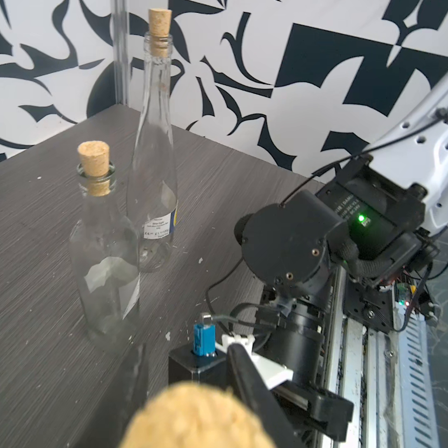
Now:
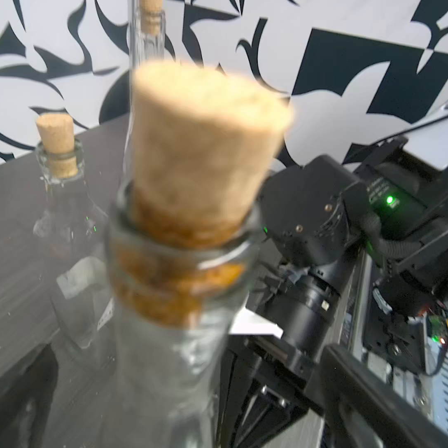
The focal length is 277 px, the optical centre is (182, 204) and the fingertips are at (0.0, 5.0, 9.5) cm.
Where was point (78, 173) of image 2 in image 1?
[110, 192]
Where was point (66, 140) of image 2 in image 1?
[104, 165]
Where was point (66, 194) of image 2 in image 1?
[99, 209]
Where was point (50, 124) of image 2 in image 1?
[92, 153]
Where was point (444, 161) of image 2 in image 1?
[407, 180]
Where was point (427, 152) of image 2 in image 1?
[391, 171]
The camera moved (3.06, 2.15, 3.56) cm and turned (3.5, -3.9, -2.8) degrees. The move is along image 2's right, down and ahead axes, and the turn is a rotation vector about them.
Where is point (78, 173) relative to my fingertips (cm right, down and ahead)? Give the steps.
Match in image 1: (110, 192)
Lens distortion: small
With the camera's turn undone = (110, 192) rotated by (-3.5, 3.9, 2.8) degrees = (130, 206)
Disparity in x = 130 - 78 = 52 px
Pixels from centre = 130 - 182 = -52 px
Depth = (focal length × move right - pixels from centre × move ahead) / disparity = (277 × 3.06 - (-52) × 3.56) / 52 = (847.62 - (-185.12)) / 52 = 1032.74 / 52 = 19.9 cm
Right of the camera = (x - centre x) × depth / focal length = (78 - 182) × 19.9 / 277 = -7.5 cm
Down from the camera = (y - centre y) × depth / focal length = (173 - 204) × 19.9 / 277 = -2.2 cm
Offset = (right, down, depth) - fingertips = (-7.5, -2.2, 19.9) - (0.0, 5.0, 9.5) = (-7.5, -7.2, 10.4) cm
Between the fingers? no
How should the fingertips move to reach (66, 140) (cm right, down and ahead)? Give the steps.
Match in image 1: (104, 165)
Lens distortion: small
With the camera's turn undone = (104, 165) rotated by (-3.5, 3.9, 2.8) degrees = (126, 179)
Disparity in x = 126 - 66 = 60 px
Pixels from centre = 126 - 182 = -56 px
Depth = (focal length × move right - pixels from centre × move ahead) / disparity = (277 × 3.06 - (-56) × 3.56) / 60 = (847.62 - (-199.36)) / 60 = 1046.98 / 60 = 17.4 cm
Right of the camera ≈ -7.4 cm
Down from the camera ≈ -3.8 cm
Offset = (right, down, depth) - fingertips = (-7.4, -3.8, 17.4) - (0.0, 5.0, 9.5) = (-7.4, -8.8, 7.9) cm
Between the fingers? no
